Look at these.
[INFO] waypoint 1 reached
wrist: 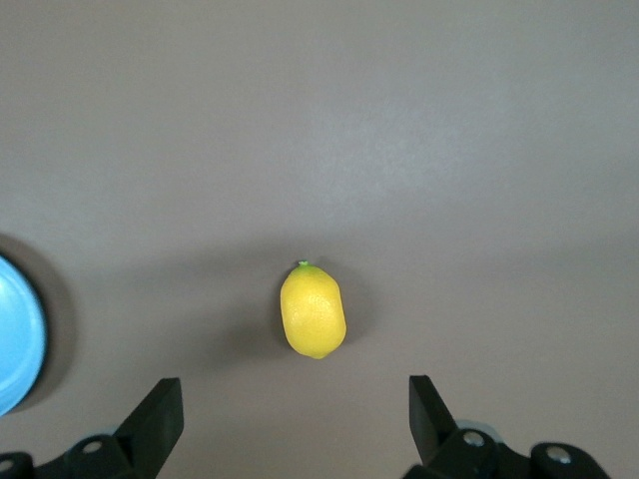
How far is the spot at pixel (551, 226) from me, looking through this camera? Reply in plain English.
The camera is 38.7 centimetres from the spot at pixel (551, 226).
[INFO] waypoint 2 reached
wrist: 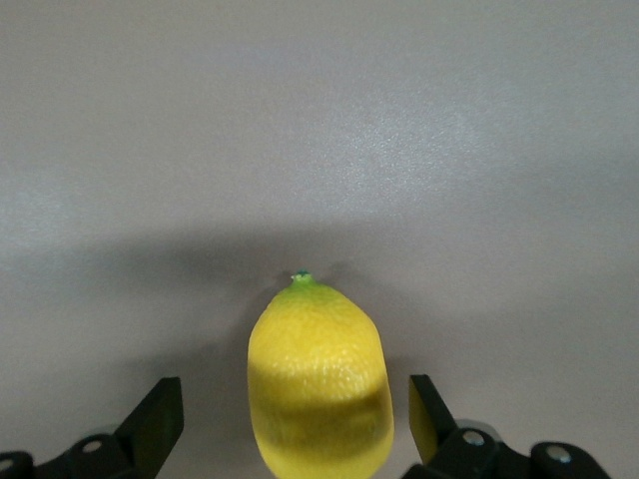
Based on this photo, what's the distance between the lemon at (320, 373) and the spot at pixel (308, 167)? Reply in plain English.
It comes to 9.5 centimetres.
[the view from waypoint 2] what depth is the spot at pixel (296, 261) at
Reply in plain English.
18.8 centimetres.
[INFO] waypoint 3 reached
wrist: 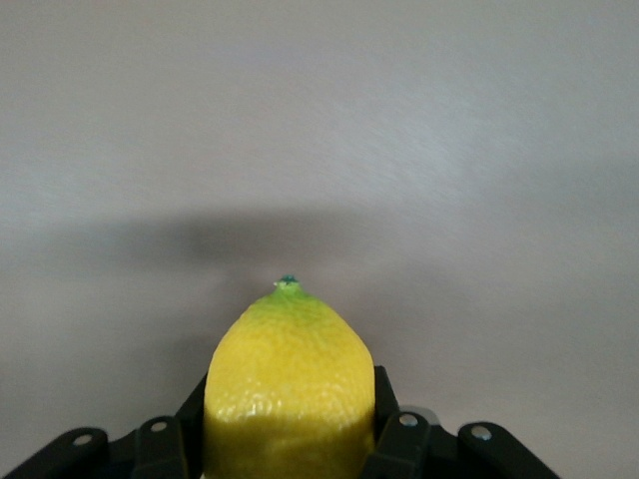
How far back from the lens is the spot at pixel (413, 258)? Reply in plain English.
Looks like 20.5 centimetres.
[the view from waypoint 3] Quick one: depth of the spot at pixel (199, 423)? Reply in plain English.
Approximately 12.2 centimetres.
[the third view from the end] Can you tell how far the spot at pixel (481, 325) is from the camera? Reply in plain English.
Roughly 39.7 centimetres.
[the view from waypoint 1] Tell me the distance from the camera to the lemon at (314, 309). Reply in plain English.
The camera is 34.0 centimetres from the lemon at (314, 309).
